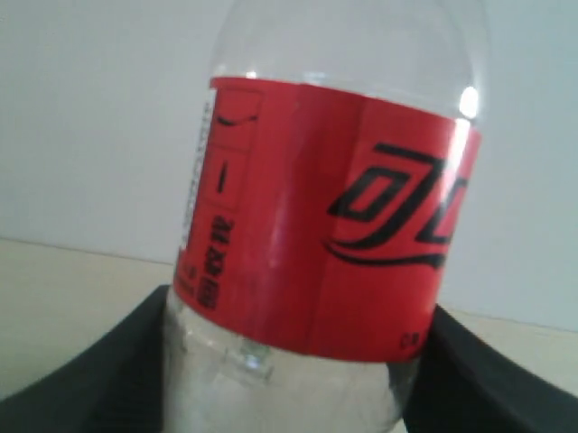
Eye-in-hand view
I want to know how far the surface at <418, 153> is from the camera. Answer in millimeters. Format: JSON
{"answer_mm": 77}
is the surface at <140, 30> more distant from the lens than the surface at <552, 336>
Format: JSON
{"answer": false}
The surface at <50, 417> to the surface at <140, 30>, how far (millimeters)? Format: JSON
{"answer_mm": 374}
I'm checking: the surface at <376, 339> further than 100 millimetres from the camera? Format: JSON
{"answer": false}
